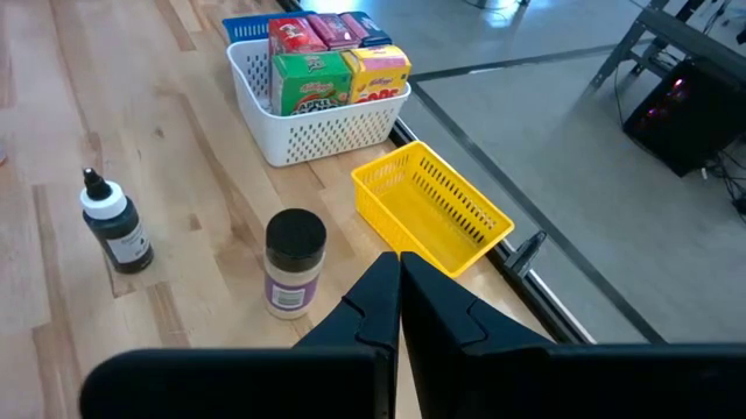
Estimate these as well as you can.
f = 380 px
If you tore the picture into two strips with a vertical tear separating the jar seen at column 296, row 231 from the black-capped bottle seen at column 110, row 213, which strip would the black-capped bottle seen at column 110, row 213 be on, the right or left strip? Left.
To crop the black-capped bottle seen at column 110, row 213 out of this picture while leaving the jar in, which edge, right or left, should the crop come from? Left.
